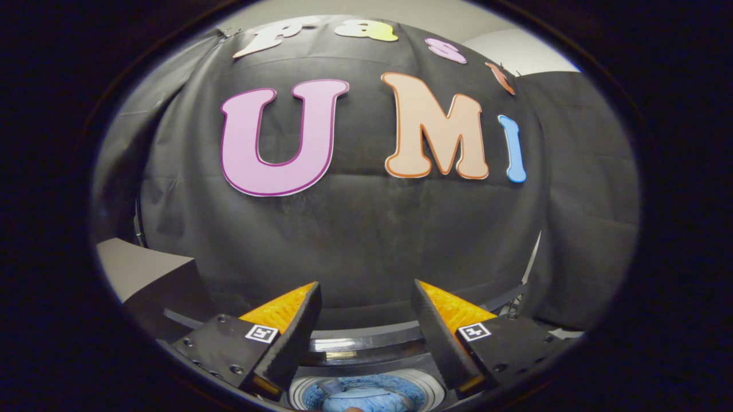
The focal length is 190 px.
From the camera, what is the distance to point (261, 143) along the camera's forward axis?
0.296m

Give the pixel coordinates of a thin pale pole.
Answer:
(533, 258)

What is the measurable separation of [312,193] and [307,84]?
0.915ft

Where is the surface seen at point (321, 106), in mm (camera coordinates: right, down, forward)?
(-100, -249, 311)

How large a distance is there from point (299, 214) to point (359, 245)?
0.140 m

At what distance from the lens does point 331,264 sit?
1.214 ft

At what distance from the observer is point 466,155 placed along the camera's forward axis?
0.417m

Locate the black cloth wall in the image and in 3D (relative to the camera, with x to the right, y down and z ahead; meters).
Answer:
(366, 229), at (-0.009, 0.036, 0.378)

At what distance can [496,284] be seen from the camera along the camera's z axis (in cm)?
54.2

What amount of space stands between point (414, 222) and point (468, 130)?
32.6 centimetres

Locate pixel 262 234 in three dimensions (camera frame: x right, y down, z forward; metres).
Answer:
(-0.212, 0.047, 0.323)

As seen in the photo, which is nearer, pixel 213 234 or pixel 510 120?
pixel 213 234

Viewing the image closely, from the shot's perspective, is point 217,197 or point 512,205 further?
point 512,205

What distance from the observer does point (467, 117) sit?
410 millimetres

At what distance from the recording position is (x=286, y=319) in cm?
8.1

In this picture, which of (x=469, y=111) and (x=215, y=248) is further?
(x=469, y=111)

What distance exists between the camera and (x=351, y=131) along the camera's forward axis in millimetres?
337

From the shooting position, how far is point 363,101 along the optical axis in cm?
33.5

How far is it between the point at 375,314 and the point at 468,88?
0.834 metres
